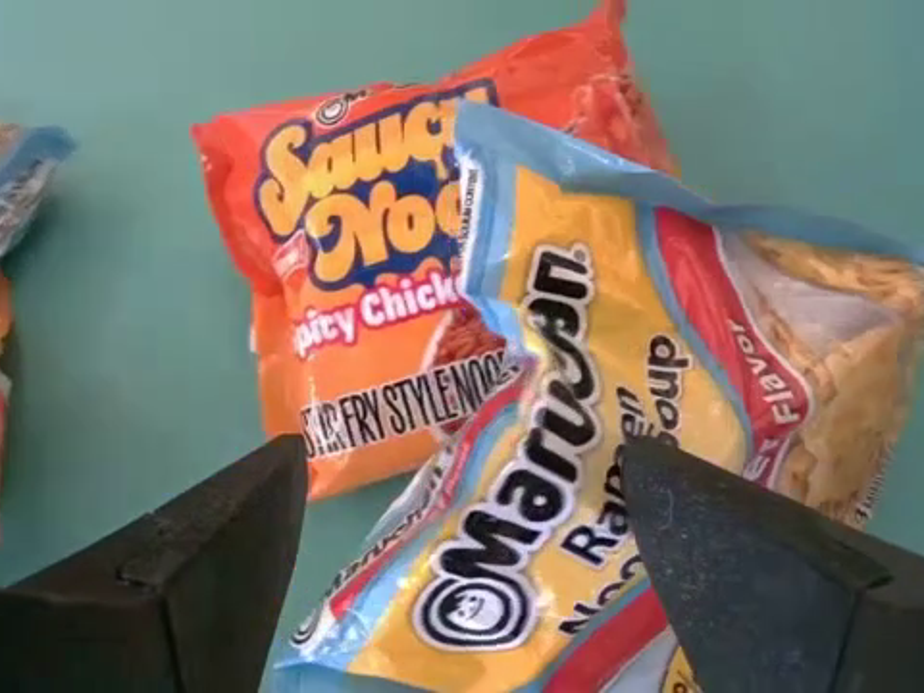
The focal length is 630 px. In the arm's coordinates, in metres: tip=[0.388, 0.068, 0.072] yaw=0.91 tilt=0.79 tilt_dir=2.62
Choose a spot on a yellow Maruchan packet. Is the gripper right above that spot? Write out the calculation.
Yellow Maruchan packet: at (597, 443)
Going straight down, the gripper lands at: (470, 474)
Offset right in the image: about 0.023 m
Offset up in the image: about 0.004 m
Image right, in the arm's axes = (cos(yaw), sin(yaw)) = (cos(0.91), sin(0.91)) = (0.614, 0.790)
Image up, in the arm's axes = (-sin(yaw), cos(yaw)) = (-0.790, 0.614)
Move = offset right * image right + offset up * image up = 0.023 * (0.614, 0.790) + 0.004 * (-0.790, 0.614) = (0.011, 0.021) m
New position = tip + move = (0.388, 0.068) + (0.011, 0.021) = (0.399, 0.089) m
Length of the move = sqrt(0.011^2 + 0.021^2) = 0.024 m
Lined up (within 0.02 m)? 0.024 >= 0.02, so no
